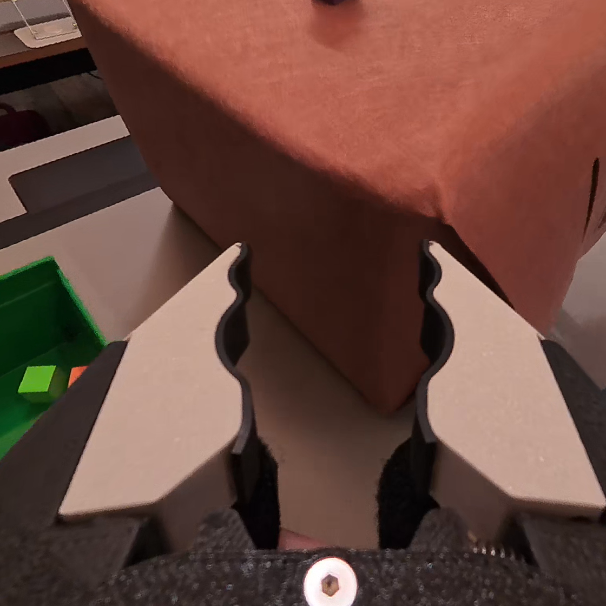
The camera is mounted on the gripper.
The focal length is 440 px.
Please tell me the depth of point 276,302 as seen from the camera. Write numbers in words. Four hundred forty-four millimetres.
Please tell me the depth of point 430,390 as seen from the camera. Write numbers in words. Seventy-nine millimetres.
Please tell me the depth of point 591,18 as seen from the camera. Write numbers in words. Two hundred twenty-nine millimetres.
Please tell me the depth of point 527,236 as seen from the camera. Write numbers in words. Two hundred fourteen millimetres.
